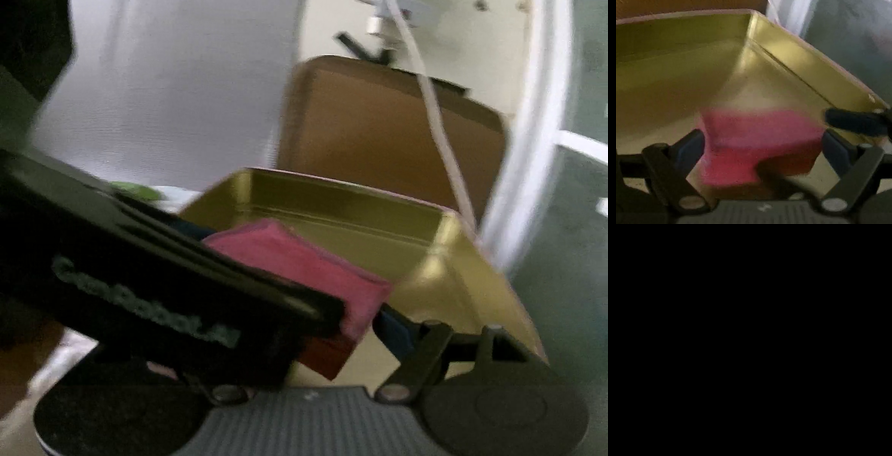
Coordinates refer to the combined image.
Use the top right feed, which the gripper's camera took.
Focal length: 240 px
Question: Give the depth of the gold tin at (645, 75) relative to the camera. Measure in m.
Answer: about 0.303 metres

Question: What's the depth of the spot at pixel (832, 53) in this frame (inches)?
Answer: about 18.0 inches

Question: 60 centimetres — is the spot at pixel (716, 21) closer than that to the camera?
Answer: yes

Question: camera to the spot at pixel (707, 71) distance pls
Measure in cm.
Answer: about 34.5 centimetres

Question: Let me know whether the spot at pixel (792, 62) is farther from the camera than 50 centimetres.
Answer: no

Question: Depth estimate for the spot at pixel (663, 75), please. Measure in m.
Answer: about 0.313 metres

